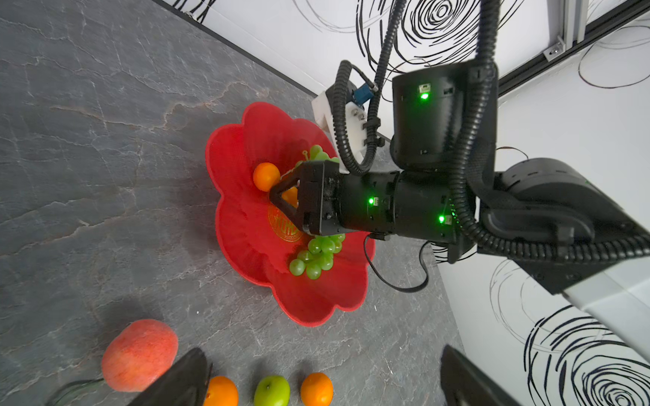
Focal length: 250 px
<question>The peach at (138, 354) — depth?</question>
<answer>15.3 cm</answer>
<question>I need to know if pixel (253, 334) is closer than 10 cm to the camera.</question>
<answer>nope</answer>
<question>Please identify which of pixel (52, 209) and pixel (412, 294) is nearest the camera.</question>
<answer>pixel (52, 209)</answer>
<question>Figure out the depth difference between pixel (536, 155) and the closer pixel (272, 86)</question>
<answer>18.7 cm</answer>
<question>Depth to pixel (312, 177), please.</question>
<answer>24.1 cm</answer>
